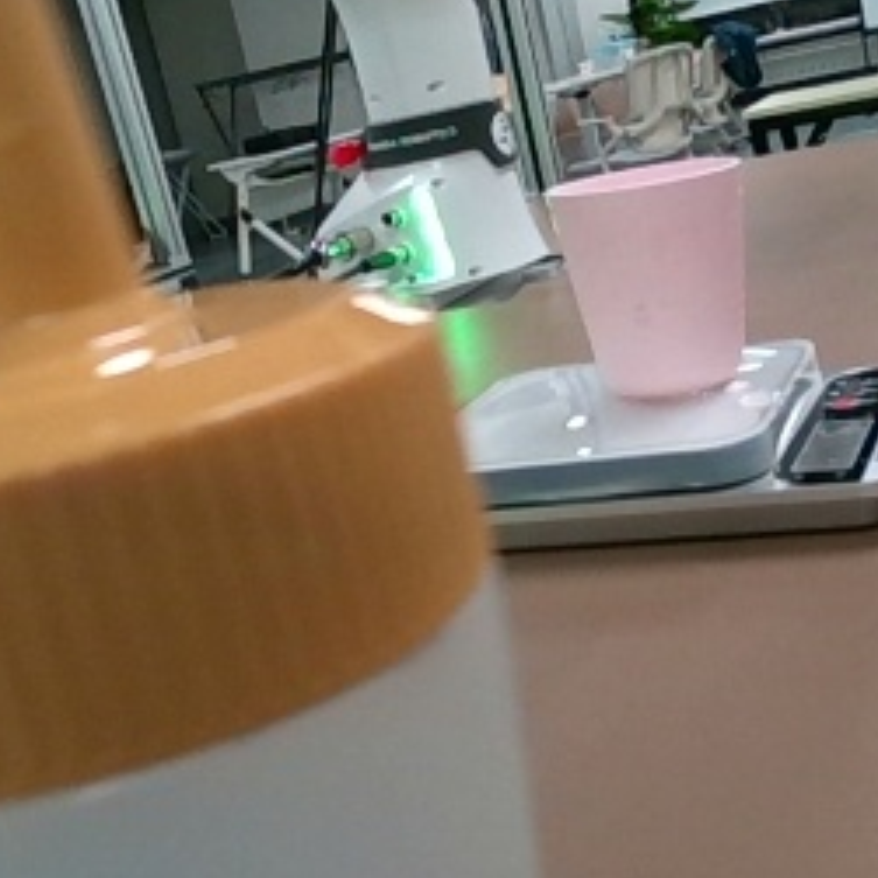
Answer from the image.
With fake shallow focus locked on the nearest part of the scene, which of the pink cup or the bottle at (152, 820) would look crisper?
the bottle
Would the test x > width / 2 evaluate to true for the bottle at (152, 820)?
no
If a zoomed-in crop is centered on the pink cup and I want it on the bottle at (152, 820) instead, which way do I slide the crop, right or left?
left
If the two vertical halves of the frame changed places, would the pink cup be found to the left of the centre line?
yes
